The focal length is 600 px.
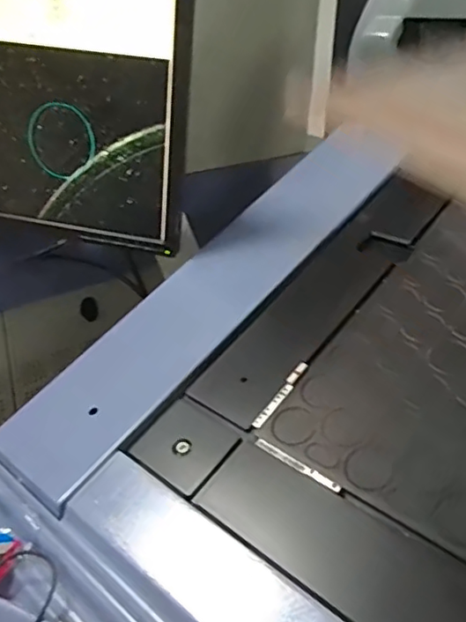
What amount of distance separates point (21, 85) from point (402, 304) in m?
0.472

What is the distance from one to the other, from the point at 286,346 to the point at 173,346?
0.567 feet

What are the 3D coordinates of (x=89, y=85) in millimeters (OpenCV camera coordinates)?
(-158, -249, 645)

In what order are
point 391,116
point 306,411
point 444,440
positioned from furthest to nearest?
point 391,116 > point 306,411 > point 444,440

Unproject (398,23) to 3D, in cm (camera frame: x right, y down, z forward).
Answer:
(20.6, -36.0, 74.9)

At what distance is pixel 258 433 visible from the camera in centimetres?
51.5

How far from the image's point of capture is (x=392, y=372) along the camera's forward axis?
52.6 cm

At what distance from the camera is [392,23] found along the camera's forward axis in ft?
2.464

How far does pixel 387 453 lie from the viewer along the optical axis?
1.541ft

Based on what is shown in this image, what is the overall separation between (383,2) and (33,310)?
2.358 ft

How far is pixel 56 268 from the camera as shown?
99.3 centimetres

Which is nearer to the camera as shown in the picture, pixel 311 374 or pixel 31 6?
pixel 311 374

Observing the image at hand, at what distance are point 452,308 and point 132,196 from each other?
0.368 metres

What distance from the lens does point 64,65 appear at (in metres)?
0.640

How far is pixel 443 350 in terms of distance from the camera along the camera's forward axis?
0.531 meters

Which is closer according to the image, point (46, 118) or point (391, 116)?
point (46, 118)

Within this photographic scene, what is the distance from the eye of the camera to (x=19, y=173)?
2.348ft

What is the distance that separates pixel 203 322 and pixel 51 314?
45.4 cm

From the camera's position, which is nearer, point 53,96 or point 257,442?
point 257,442

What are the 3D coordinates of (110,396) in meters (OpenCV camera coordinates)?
(-0.136, 0.093, 0.664)

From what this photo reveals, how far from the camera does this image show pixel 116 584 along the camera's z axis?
0.495 metres

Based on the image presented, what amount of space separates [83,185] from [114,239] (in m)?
0.075

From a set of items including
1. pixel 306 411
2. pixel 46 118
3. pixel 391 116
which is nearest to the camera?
pixel 306 411
